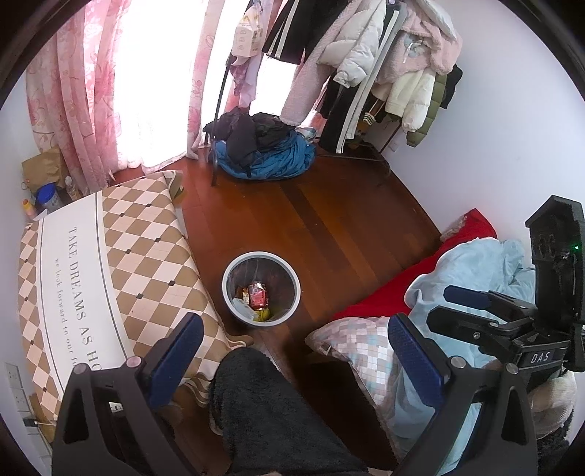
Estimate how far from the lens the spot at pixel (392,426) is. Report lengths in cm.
I'd estimate 36.6 centimetres.
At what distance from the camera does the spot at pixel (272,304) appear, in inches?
The spot at pixel (272,304) sits about 33.5 inches away.
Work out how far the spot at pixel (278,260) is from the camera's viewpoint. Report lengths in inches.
29.2 inches or so.
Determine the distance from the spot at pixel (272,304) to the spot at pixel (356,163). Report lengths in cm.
About 140.0 centimetres apart.
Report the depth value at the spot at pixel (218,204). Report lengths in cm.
Close to 110.2 centimetres.
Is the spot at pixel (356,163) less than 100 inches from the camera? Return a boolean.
true
